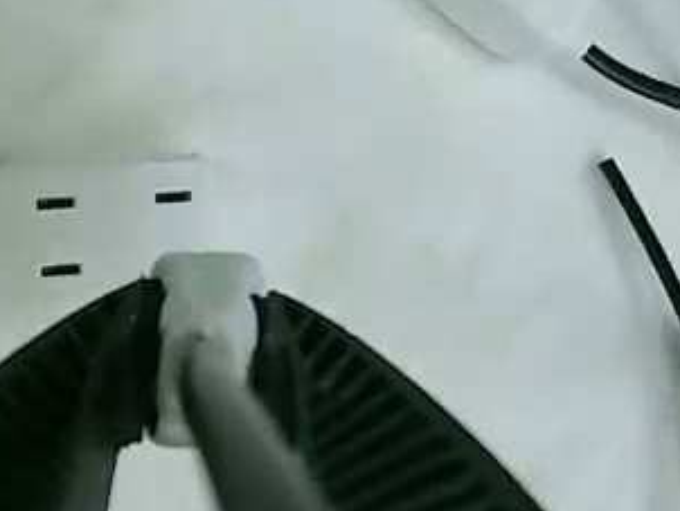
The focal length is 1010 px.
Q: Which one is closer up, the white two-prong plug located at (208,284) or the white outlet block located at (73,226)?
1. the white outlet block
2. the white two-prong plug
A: 2
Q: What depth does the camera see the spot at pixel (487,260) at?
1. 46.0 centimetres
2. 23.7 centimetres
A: 2
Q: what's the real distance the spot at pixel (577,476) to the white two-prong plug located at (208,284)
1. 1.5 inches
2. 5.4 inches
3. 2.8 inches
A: 2
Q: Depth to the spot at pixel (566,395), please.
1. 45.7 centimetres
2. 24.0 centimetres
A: 2
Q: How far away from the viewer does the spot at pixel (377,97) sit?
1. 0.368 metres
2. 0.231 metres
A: 2
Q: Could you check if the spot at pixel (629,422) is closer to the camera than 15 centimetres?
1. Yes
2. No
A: 2
